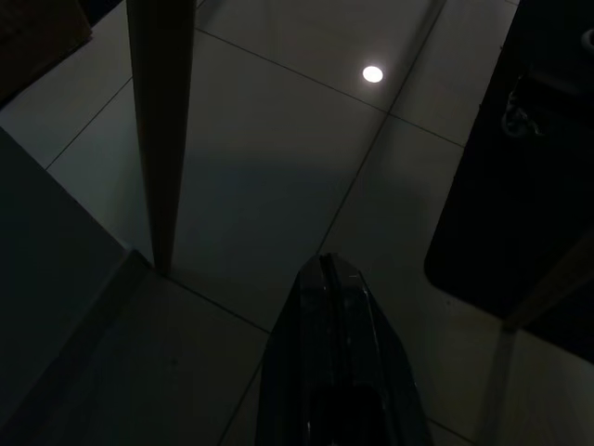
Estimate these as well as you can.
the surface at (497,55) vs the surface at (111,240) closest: surface at (111,240)
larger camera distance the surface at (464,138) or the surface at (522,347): surface at (464,138)
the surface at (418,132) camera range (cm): 88.5
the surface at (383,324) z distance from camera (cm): 7.9
